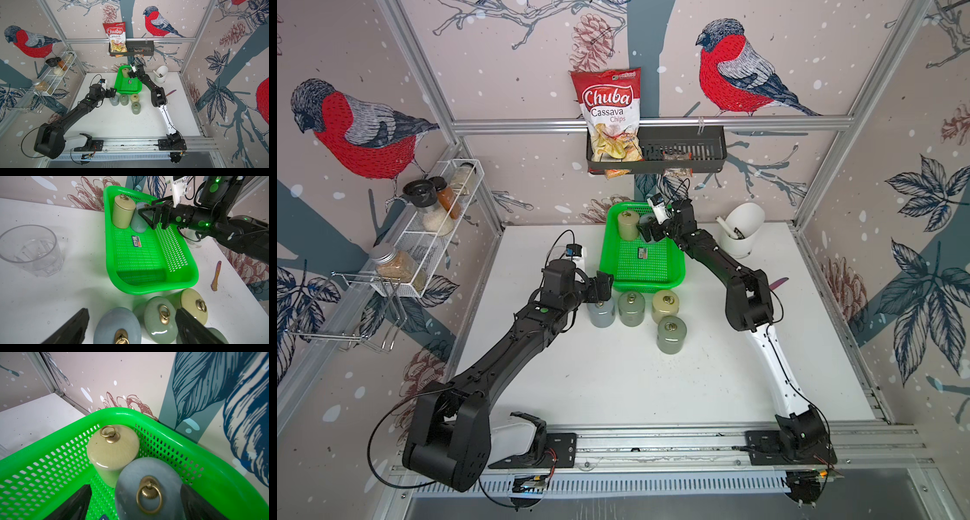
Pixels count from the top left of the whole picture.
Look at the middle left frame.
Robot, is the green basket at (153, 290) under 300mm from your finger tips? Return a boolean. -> true
